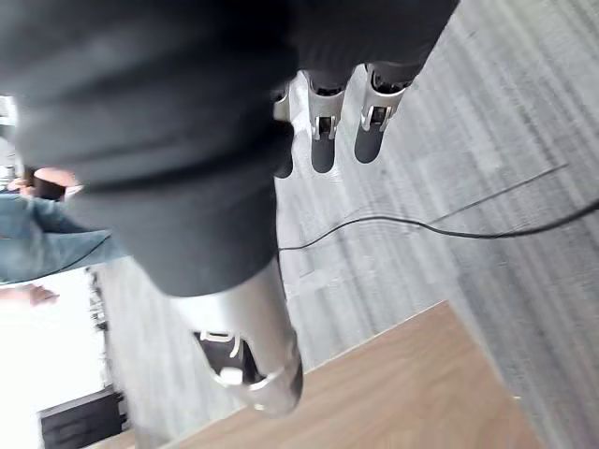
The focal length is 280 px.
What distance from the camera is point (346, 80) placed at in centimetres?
12.9

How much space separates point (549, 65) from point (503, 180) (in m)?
0.197

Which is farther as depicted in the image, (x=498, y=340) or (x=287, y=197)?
(x=287, y=197)

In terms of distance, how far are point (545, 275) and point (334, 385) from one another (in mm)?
432

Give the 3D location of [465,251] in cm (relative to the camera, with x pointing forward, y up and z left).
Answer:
(57.0, -3.2, -35.1)

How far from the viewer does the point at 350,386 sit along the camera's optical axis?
1.087ft

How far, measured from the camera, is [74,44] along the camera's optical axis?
1.46 inches

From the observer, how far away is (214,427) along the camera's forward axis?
23.5cm

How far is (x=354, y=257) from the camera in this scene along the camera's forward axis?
76.5 cm

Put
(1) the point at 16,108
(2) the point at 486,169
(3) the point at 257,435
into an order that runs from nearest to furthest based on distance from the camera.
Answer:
(1) the point at 16,108 → (3) the point at 257,435 → (2) the point at 486,169

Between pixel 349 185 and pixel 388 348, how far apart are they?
1.542ft

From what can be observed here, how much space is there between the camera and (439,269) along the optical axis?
60.8 centimetres

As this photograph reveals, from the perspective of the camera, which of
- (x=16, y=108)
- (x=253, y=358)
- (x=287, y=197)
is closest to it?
(x=16, y=108)

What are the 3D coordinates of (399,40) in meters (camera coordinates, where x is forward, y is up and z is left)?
(0.076, 0.052, -0.029)

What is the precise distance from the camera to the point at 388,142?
677mm

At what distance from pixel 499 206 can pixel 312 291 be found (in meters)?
0.534

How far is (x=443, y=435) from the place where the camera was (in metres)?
0.365

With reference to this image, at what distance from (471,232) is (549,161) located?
168 millimetres

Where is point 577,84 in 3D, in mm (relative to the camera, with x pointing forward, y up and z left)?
(440, 242, -458)

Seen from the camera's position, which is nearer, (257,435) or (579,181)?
(257,435)

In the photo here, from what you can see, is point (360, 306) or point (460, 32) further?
point (360, 306)

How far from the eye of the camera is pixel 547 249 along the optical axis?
0.480m

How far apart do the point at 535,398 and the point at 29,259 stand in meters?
1.355
